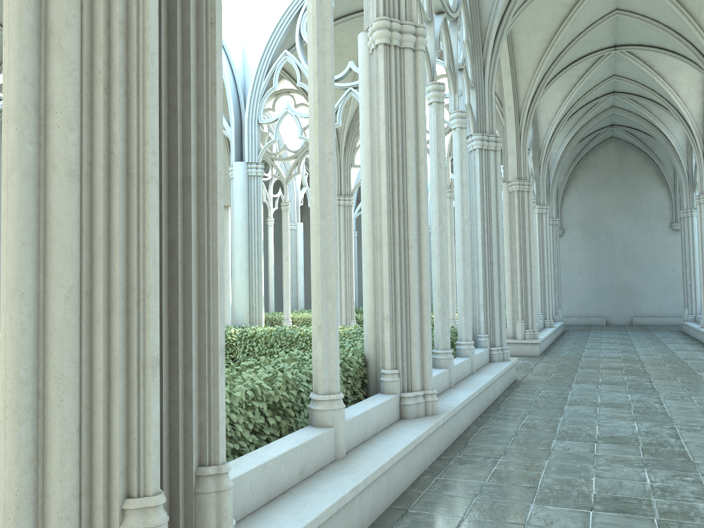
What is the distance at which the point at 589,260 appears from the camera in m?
25.6

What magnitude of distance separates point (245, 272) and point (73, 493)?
9.64 m

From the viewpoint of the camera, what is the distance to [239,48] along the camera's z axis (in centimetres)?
1291

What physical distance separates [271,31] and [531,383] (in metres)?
7.97

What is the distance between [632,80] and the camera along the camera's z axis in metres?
17.8

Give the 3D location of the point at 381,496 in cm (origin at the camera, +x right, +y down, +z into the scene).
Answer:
(20, 158, 415)

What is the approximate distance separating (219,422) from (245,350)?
26.8 feet

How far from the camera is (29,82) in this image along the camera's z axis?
209 cm

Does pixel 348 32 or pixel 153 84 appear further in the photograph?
pixel 348 32

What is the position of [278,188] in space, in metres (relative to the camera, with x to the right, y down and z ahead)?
(-3.55, -3.68, 29.53)

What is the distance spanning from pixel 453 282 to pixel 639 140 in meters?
13.6

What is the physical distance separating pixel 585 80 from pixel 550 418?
12657mm

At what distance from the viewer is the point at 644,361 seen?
41.0 ft

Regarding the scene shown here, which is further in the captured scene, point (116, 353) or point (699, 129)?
point (699, 129)

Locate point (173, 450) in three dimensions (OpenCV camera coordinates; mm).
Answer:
(-729, 763, 2493)

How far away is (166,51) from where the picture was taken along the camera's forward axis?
257 centimetres

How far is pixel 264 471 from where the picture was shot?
11.0ft

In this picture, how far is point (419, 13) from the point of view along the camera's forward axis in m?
7.14

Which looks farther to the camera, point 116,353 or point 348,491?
point 348,491

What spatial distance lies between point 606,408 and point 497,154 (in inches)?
175

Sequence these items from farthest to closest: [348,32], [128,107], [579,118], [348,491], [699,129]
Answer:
[579,118]
[699,129]
[348,32]
[348,491]
[128,107]

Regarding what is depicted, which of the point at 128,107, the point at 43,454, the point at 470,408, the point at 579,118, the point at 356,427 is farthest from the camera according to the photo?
the point at 579,118

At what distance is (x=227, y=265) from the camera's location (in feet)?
57.4
